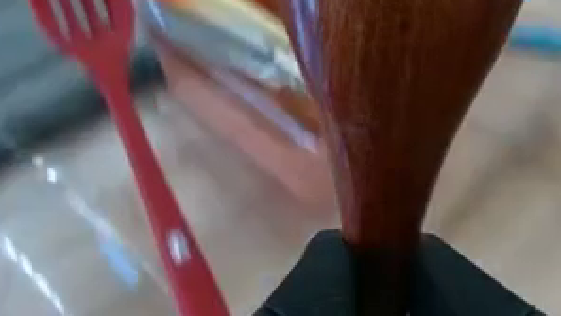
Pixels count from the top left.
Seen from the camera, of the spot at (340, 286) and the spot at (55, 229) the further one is the spot at (55, 229).
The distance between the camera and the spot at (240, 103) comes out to 41.4 cm.
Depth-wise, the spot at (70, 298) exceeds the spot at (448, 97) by 26.7 cm.
